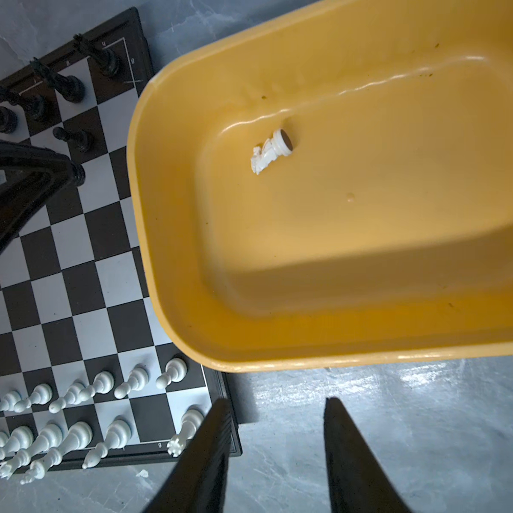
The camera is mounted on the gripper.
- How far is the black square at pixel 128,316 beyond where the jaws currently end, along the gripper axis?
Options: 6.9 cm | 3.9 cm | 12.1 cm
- 12.1 cm
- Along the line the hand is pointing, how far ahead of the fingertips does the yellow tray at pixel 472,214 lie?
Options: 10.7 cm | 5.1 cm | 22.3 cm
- 10.7 cm
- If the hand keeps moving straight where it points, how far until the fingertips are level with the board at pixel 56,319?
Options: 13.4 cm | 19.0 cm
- 13.4 cm
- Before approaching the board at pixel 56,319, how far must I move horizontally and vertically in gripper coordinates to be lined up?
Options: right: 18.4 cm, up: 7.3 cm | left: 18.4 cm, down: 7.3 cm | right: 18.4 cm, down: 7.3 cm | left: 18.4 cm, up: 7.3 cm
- left: 18.4 cm, down: 7.3 cm
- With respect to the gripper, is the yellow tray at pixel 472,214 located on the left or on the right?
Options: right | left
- right
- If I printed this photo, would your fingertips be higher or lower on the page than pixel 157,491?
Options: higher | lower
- higher
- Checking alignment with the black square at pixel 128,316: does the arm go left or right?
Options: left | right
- left
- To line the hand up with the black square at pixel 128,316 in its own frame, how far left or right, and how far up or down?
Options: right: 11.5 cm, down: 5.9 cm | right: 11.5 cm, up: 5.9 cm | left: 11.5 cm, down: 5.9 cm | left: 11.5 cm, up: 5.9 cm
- left: 11.5 cm, down: 5.9 cm
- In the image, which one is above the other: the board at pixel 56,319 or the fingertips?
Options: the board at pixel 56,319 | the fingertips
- the board at pixel 56,319
